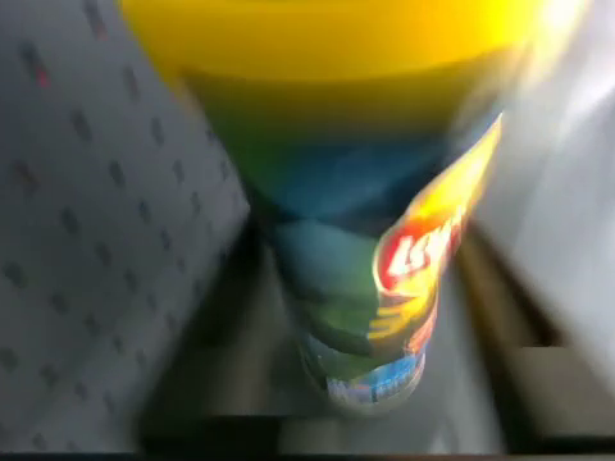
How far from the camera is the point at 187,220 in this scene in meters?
0.235

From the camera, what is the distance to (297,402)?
0.687 ft

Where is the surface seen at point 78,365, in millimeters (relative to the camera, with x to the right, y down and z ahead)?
(-110, 65, 205)

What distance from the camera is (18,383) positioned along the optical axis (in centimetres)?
18.1

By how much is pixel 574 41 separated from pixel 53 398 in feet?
1.446

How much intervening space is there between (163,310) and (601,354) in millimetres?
233

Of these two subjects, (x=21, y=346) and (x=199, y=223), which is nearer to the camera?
(x=21, y=346)

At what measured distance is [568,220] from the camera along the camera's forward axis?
0.245 meters

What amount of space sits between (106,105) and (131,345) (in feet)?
0.414

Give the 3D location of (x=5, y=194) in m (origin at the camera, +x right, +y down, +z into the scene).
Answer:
(-0.108, -0.013, 0.154)

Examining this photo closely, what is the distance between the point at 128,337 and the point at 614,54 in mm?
407

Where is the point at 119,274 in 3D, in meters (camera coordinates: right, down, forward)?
(-0.092, 0.022, 0.209)

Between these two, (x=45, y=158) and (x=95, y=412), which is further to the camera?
(x=95, y=412)

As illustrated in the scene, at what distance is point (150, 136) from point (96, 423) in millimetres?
152

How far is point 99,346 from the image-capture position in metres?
0.211

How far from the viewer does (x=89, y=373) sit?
0.691ft

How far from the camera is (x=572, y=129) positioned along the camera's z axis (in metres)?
0.285

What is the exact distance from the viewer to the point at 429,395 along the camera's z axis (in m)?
0.203

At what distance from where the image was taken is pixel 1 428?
18.1 centimetres

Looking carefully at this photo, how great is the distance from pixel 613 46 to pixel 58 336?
435 millimetres

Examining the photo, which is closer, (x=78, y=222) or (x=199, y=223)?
(x=78, y=222)
